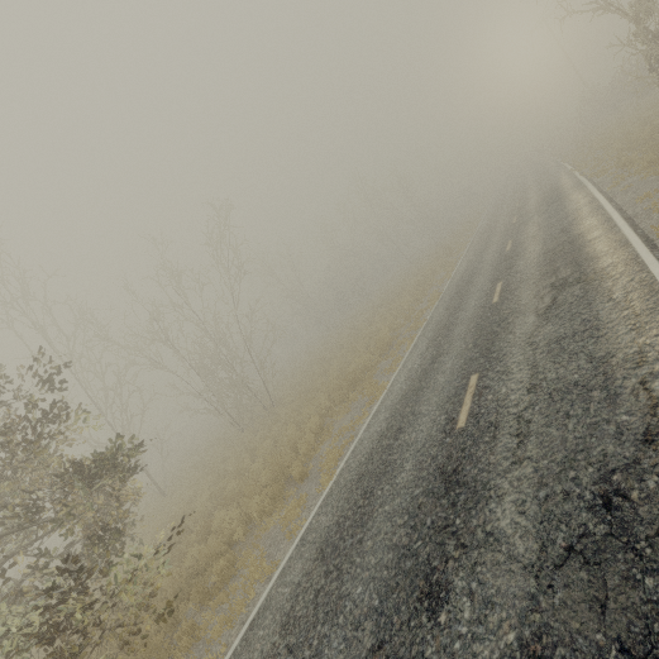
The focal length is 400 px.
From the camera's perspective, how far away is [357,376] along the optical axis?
15702mm

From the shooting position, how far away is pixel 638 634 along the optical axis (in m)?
2.96

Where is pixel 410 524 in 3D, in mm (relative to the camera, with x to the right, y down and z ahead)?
(1160, 2728, 5815)

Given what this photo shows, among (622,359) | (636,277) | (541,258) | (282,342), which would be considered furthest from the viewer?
(282,342)

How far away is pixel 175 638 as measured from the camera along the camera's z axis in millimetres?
8246

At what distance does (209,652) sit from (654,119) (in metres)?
25.2

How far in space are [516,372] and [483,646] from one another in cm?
466

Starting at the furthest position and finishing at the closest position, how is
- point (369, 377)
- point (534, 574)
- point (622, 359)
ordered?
point (369, 377)
point (622, 359)
point (534, 574)

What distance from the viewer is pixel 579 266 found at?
961cm

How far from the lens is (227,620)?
7627 mm

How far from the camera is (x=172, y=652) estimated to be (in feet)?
27.0

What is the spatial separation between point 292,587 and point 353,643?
7.32ft

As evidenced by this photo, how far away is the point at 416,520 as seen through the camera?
228 inches

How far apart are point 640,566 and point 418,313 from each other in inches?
641

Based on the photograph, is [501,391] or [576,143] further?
[576,143]

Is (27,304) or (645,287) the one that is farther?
(27,304)

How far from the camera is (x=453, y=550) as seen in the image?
483 cm

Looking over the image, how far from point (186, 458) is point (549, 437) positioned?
3119cm

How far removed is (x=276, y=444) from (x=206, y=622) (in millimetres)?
7616

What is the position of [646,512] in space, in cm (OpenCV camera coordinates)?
(287, 165, 363)

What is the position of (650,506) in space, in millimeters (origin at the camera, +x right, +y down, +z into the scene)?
(2929, 1601, 3650)

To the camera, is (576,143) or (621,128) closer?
(621,128)

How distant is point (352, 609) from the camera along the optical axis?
5.25 m
